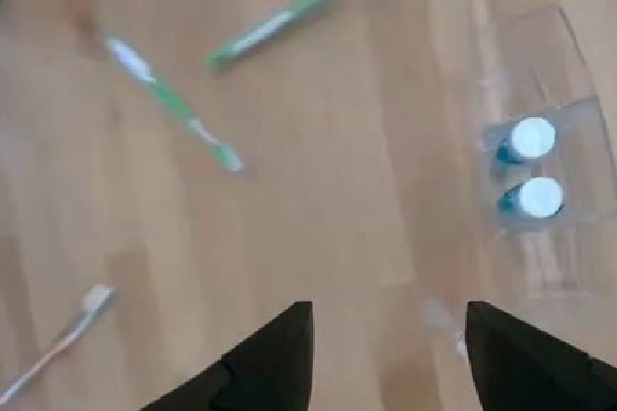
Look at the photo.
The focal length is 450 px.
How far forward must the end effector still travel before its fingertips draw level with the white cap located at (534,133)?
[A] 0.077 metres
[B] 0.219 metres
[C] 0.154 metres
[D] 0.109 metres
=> C
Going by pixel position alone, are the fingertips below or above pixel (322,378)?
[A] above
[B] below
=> A
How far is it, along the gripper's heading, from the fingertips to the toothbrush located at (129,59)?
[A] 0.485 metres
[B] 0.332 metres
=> B
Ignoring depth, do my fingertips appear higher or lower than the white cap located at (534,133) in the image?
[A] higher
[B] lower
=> B
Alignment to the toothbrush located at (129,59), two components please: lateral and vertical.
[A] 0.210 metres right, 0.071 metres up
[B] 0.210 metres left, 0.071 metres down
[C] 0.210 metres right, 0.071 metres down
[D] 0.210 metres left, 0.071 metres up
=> D
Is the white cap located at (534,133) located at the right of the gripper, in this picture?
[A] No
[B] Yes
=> B
